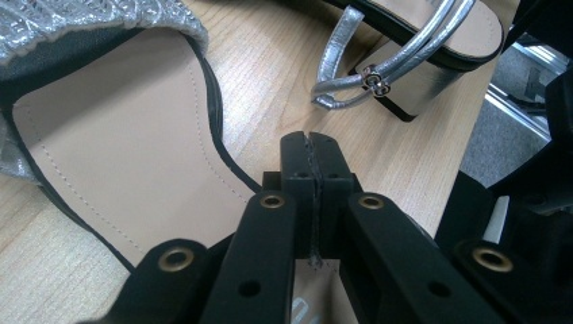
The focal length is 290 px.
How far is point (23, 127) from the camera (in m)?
0.096
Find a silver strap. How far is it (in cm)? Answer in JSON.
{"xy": [379, 76], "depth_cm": 12.2}
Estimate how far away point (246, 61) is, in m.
0.164
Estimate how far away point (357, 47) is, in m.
0.189
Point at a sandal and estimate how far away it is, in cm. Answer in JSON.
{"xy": [447, 34], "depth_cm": 11.3}
